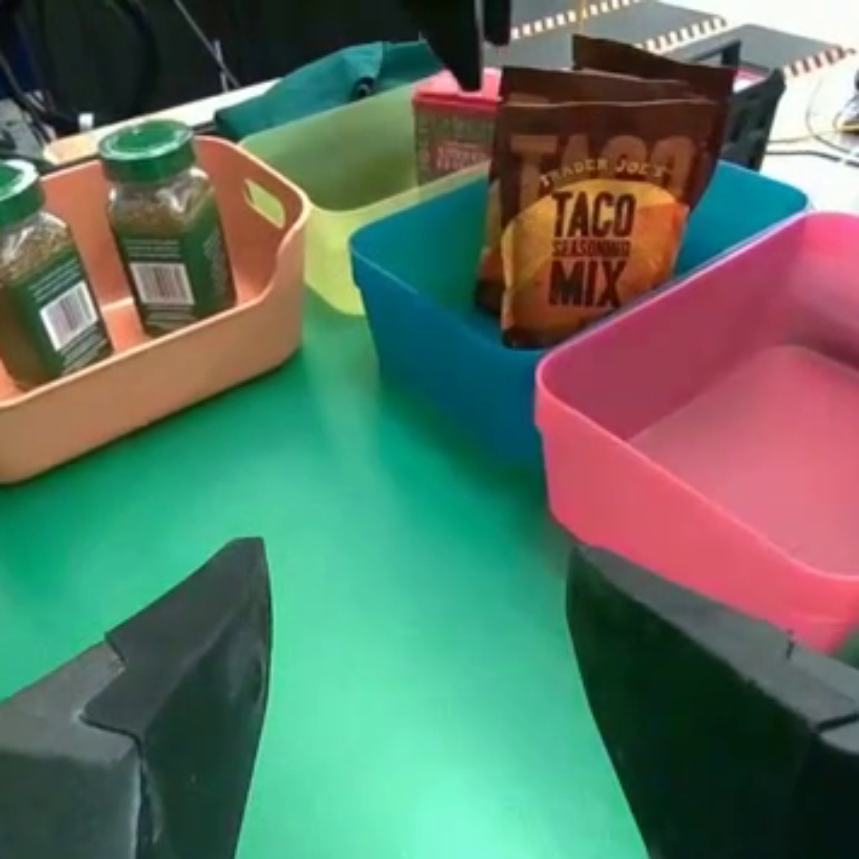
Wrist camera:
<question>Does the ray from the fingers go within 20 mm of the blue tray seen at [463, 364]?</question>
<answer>no</answer>
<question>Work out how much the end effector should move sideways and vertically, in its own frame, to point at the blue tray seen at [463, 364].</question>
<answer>right 33 mm; down 30 mm</answer>
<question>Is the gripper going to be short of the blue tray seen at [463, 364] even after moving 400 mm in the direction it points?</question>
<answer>no</answer>
